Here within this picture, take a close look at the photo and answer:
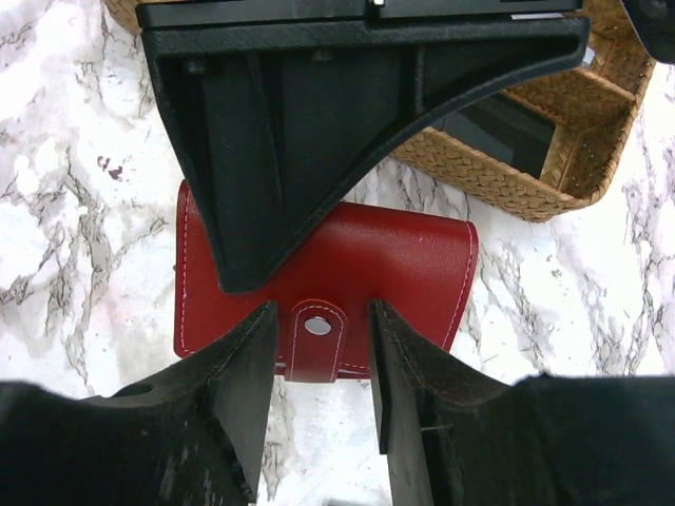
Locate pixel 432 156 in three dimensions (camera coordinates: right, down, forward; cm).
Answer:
(5.9, -6.4, 26.7)

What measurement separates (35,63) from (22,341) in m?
0.189

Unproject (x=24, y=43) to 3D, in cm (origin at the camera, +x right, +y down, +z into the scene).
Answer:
(-21.7, -14.6, 28.1)

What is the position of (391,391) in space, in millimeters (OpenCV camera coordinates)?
(12, 32, 96)

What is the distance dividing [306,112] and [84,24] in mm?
277

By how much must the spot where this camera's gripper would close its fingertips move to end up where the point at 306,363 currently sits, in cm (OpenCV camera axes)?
(-0.8, 2.2, 1.2)

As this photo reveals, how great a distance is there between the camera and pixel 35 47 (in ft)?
0.925

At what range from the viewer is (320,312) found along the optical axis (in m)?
0.145

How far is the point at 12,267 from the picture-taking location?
273mm

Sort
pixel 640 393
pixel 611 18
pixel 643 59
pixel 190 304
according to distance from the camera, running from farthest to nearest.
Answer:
pixel 611 18, pixel 643 59, pixel 190 304, pixel 640 393

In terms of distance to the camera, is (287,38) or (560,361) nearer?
(287,38)

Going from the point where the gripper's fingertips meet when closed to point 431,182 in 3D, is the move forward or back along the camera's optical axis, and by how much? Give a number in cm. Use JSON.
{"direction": "forward", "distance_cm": 15.8}

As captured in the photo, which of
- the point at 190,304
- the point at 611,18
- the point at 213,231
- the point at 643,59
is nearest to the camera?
the point at 213,231

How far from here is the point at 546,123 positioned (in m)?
0.314

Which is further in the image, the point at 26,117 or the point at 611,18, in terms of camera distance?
the point at 611,18

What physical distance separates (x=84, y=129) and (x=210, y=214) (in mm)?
226

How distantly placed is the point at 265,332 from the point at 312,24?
3.26 inches

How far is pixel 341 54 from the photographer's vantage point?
0.322 feet

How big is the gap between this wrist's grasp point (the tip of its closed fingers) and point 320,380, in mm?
37

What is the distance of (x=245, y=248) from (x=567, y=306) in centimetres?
27.7

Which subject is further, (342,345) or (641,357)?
(641,357)

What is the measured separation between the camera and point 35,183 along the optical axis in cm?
27.7

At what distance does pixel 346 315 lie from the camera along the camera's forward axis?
15.0cm

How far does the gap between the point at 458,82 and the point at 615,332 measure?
303 mm

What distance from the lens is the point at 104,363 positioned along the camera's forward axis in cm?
27.6

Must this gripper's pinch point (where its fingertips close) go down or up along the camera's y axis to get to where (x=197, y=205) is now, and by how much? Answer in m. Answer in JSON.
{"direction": "up", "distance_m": 0.034}

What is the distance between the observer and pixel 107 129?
11.18 inches
